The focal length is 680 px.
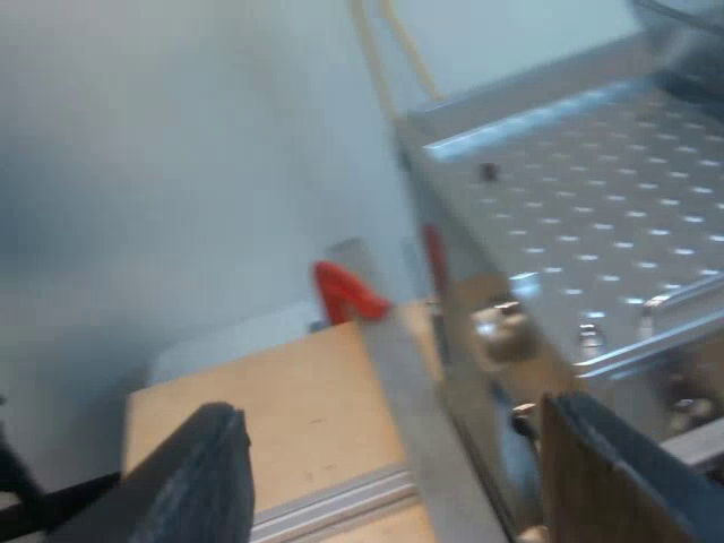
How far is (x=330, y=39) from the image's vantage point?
76.8cm

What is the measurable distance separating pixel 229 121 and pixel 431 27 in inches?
10.08

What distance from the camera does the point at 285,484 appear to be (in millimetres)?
655

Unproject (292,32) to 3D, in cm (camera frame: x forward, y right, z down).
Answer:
(75.5, -8.6, -28.1)

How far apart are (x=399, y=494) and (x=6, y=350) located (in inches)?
23.13

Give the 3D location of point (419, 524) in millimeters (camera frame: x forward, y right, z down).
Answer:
(596, 41, 204)

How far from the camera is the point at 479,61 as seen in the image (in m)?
0.824

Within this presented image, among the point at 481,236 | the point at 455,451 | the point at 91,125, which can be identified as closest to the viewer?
the point at 481,236

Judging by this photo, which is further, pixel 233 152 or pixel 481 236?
pixel 233 152

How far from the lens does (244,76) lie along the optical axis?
2.528 feet

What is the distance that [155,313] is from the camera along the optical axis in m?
0.915

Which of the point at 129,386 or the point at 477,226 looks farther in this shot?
the point at 129,386

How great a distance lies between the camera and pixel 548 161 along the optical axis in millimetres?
464

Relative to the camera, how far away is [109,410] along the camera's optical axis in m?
0.983

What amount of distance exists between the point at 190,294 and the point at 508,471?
1.832ft

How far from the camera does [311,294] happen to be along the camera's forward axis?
36.92 inches
